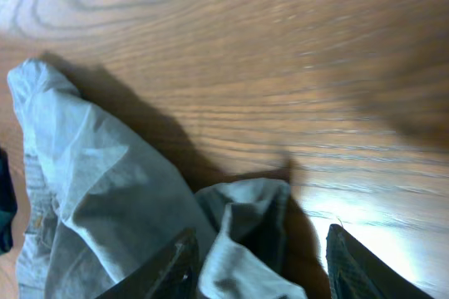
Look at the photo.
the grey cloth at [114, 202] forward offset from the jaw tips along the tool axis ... 81 mm
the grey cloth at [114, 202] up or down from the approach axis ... down
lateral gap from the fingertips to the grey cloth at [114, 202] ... 102 mm to the left
